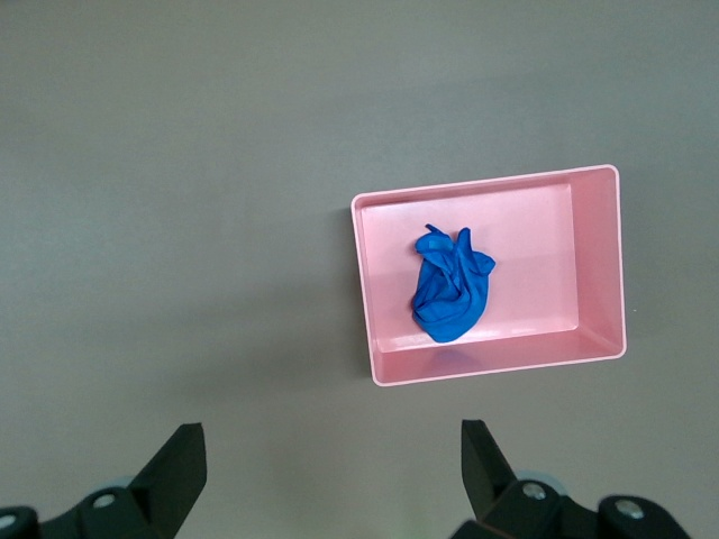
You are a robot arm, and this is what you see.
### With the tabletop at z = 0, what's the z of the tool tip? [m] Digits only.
0.465

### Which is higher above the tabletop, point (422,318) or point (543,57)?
point (422,318)

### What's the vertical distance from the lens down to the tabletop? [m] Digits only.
0.620

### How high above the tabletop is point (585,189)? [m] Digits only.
0.033

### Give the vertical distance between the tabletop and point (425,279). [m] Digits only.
0.017

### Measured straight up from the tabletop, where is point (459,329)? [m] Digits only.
0.019

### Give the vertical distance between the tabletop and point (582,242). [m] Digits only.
0.016

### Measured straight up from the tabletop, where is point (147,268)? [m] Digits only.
0.000

